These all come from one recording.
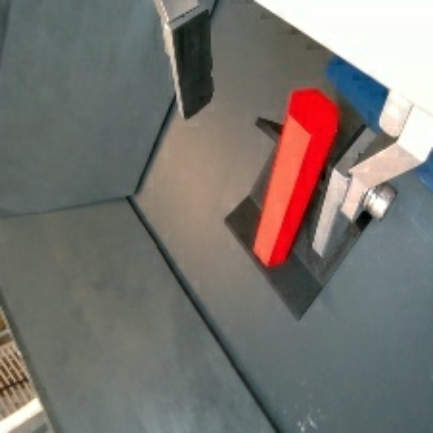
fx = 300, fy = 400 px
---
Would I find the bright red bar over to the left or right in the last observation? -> right
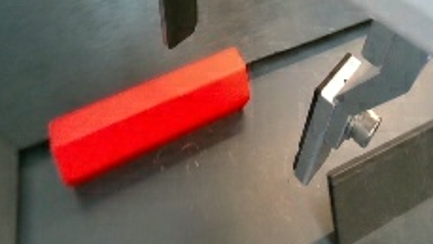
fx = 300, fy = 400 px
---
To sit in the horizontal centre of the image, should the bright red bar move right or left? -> right
